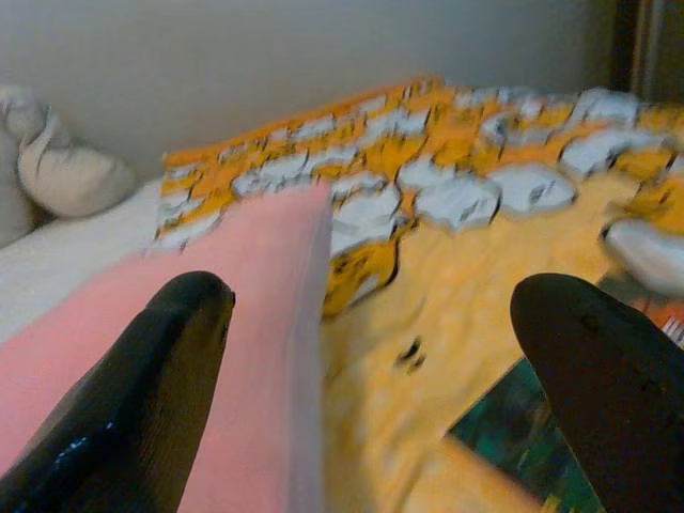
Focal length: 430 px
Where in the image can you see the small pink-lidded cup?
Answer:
I'd need a view that shows the small pink-lidded cup, and this one doesn't.
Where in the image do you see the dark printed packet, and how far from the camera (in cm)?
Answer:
(523, 428), 26.3 cm
